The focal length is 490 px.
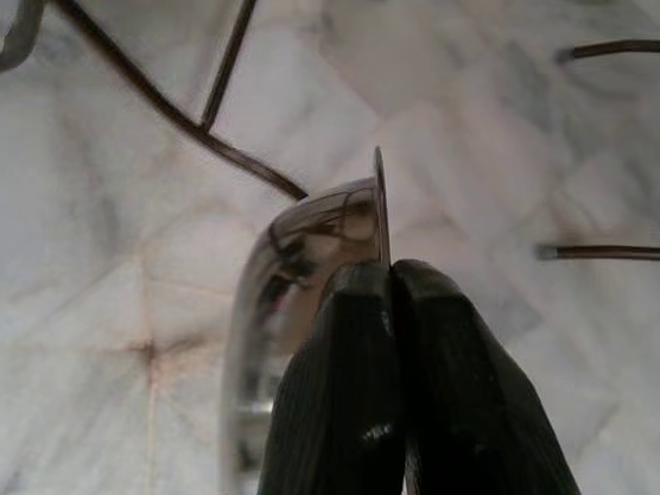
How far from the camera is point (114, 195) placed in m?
0.74

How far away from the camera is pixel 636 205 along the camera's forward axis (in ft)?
2.79

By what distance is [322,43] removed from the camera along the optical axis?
0.86 metres

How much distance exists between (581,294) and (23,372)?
2.794 ft

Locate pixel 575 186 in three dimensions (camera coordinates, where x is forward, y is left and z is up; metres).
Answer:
(0.846, -0.442, 0.108)

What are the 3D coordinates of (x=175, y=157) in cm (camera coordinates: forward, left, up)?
(76.9, 24.3, 14.1)

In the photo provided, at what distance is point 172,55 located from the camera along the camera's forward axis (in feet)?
2.72

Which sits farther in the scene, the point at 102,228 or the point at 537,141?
the point at 537,141

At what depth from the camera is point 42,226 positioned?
0.71 metres

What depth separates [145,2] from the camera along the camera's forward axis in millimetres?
852

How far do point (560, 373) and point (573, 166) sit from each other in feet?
1.21

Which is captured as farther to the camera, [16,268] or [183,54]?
[183,54]

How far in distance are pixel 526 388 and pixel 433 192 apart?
0.78 m

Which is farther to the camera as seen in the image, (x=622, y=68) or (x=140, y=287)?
(x=622, y=68)

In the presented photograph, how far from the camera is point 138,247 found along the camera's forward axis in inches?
28.21

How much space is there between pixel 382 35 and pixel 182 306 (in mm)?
593

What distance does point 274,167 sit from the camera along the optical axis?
79.4 centimetres
